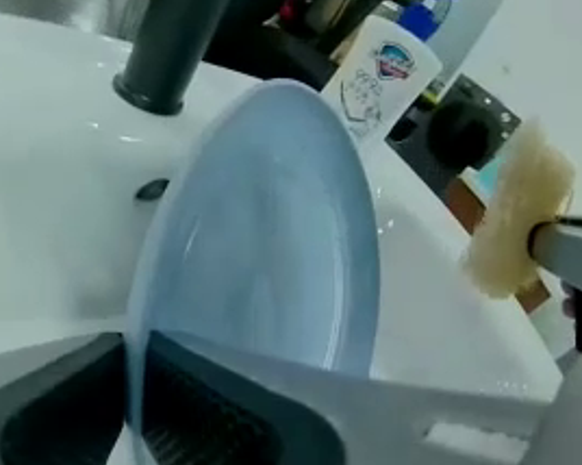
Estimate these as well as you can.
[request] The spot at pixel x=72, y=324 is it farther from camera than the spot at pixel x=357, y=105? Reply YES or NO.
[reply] NO
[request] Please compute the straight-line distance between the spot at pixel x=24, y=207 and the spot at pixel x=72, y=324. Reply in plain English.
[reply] Just about 3.4 inches.
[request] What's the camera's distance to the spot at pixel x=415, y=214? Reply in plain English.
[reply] Looks like 14.4 inches.
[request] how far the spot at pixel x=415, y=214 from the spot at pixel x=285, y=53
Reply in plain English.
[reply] That's roughly 15.3 inches.
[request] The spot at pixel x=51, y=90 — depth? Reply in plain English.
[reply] It's about 5.0 inches away.
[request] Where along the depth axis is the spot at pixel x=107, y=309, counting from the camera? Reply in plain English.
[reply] Maybe 7.3 inches.
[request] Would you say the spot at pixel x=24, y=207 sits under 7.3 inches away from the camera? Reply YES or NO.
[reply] YES
